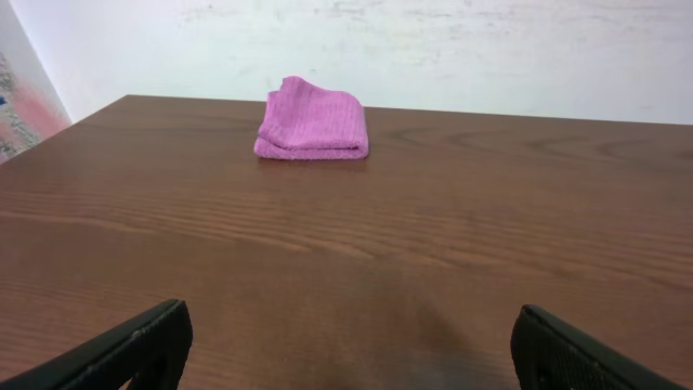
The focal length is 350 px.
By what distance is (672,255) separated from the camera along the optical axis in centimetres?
32.5

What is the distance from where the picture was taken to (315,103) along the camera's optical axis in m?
0.51

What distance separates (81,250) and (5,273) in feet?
0.19

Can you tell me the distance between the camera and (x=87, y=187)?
427 mm

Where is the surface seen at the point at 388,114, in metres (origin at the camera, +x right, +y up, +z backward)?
(0.066, 0.137, -0.595)

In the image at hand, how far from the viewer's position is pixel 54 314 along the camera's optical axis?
282 millimetres

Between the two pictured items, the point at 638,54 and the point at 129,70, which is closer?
the point at 638,54

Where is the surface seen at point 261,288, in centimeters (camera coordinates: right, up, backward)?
(-7.5, -8.0, -30.1)

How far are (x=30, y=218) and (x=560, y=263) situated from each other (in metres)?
0.55

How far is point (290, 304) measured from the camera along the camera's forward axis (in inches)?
11.30

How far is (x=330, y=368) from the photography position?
244 millimetres

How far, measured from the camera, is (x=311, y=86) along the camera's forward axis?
0.52m

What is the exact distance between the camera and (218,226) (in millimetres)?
366

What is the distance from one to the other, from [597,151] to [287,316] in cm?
47.2

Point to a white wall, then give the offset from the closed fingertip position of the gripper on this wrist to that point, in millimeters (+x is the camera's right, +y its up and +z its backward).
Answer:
(434, 43), offset (143, 285, -485)

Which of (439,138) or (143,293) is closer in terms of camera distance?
(143,293)

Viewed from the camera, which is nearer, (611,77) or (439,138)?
(439,138)

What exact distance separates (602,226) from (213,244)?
0.39 metres
